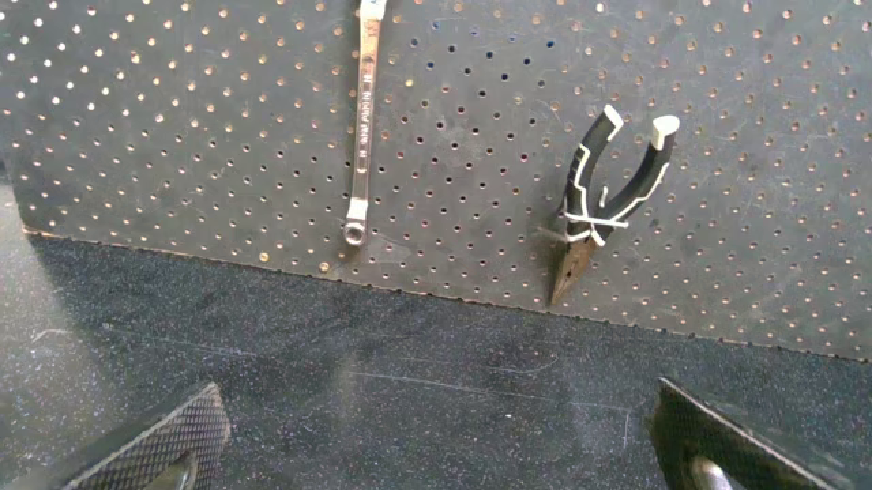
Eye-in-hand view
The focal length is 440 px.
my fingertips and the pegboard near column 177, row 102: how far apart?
Approx. 331 mm.
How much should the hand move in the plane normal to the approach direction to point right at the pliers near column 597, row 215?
Right by 115 mm, down by 45 mm.
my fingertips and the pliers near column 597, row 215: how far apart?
Approx. 255 mm.
